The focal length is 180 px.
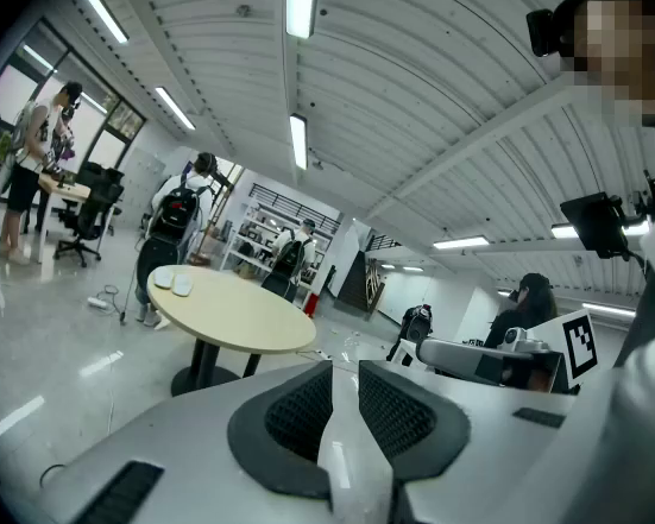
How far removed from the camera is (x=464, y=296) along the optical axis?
4.032 m

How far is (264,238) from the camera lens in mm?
4072

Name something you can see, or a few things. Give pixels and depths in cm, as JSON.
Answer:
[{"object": "slippers", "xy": [180, 285], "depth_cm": 76.1}, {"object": "table", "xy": [243, 316], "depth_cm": 83.9}]

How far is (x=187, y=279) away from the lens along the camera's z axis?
2.826 feet

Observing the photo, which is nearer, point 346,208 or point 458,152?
point 458,152

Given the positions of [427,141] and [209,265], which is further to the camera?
[209,265]

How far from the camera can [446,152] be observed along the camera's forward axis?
1.612 meters

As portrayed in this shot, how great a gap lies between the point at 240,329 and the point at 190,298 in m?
0.292

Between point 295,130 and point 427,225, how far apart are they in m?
3.132

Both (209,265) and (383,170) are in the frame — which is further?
(209,265)

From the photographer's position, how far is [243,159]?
4.238 meters

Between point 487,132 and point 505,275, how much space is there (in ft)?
13.665

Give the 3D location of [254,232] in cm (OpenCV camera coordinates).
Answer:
(-164.7, -68.0, 398.4)

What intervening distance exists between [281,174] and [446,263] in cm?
528.5

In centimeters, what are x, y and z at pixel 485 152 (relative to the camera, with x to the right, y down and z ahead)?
(159.6, -118.2, 130.4)

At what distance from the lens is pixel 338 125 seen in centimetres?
213.6

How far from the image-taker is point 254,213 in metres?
3.870

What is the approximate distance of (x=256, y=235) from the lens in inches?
156.59
